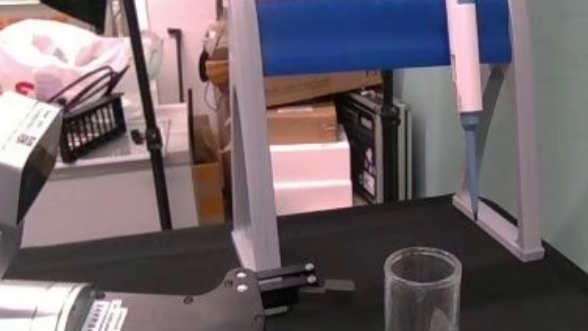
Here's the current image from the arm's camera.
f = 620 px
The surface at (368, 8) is 27 centimetres above the tabletop.
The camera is 31 centimetres above the tabletop.
